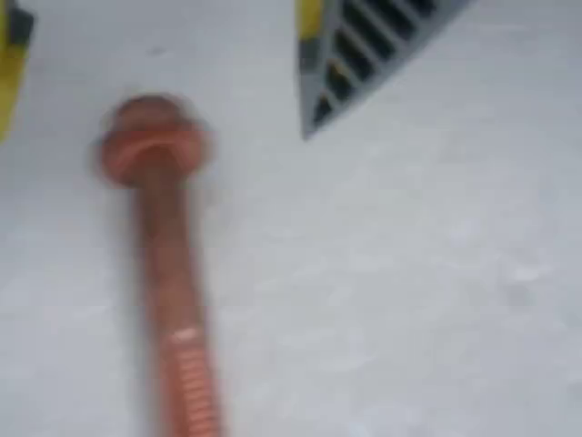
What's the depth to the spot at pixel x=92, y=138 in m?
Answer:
0.142
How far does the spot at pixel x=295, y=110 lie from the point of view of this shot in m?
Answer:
0.141
